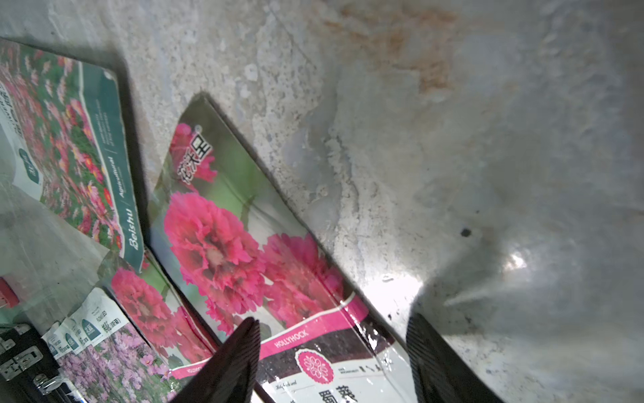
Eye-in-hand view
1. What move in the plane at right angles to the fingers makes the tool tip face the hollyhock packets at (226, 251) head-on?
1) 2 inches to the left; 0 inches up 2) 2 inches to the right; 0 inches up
1
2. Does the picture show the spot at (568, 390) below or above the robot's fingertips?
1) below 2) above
1
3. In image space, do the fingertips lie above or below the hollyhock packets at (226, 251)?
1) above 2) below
2
